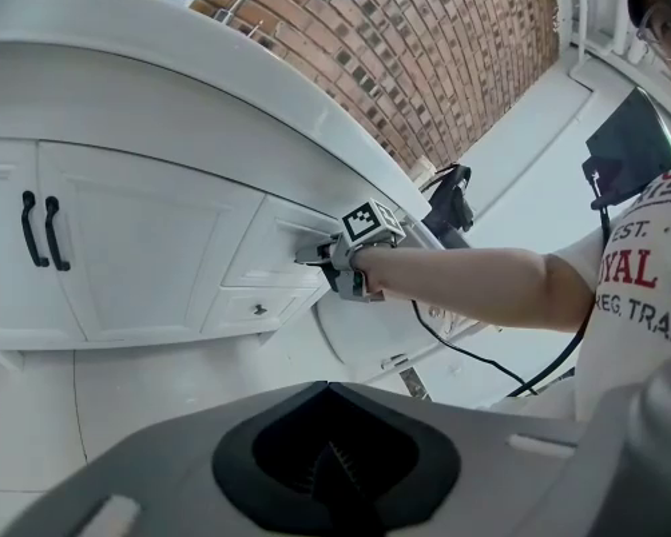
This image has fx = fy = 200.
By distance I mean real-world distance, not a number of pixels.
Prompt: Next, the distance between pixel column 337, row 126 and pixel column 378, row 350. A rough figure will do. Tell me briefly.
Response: Just about 0.95 m.

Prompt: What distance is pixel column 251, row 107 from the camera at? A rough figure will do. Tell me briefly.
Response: 0.19 m from the camera.

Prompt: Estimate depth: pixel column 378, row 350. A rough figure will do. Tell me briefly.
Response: Around 0.95 m.

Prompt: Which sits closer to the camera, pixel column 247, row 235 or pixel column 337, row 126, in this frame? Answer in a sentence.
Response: Pixel column 337, row 126 is closer.

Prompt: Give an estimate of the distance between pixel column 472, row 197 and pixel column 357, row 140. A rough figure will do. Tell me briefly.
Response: Best guess: 1.41 m.

